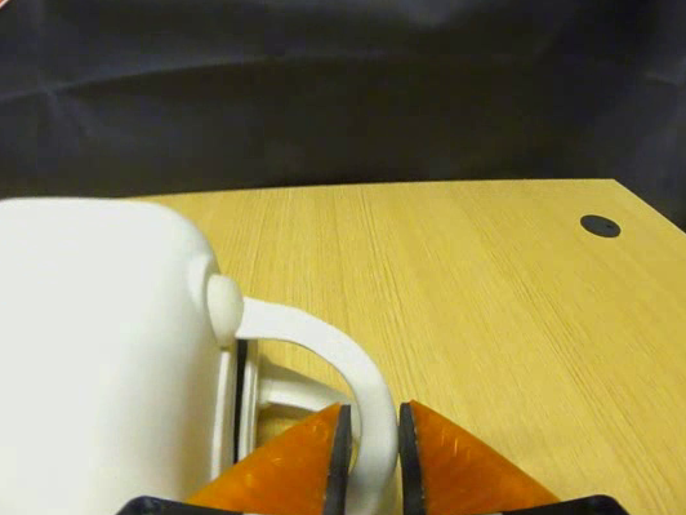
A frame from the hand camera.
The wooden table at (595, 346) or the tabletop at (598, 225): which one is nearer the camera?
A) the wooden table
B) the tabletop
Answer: A
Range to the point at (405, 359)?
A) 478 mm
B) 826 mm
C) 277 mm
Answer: C
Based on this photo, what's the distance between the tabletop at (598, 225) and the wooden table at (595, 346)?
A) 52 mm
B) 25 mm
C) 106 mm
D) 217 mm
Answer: D
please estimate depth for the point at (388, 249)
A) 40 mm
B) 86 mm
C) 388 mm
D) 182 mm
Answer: C
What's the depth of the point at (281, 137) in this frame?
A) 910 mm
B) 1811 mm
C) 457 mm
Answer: C
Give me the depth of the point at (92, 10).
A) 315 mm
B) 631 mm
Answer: A
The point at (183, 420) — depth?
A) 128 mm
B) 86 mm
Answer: A
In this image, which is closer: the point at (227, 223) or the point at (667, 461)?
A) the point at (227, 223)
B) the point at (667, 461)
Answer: B
